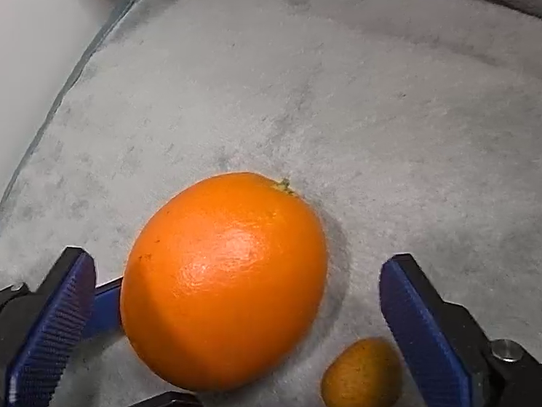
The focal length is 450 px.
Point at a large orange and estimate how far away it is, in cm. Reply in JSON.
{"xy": [225, 279], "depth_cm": 11.6}
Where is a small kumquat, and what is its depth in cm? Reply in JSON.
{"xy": [361, 376], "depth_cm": 11.3}
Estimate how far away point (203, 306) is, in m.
0.116
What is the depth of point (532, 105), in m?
0.132
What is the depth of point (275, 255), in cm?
11.9
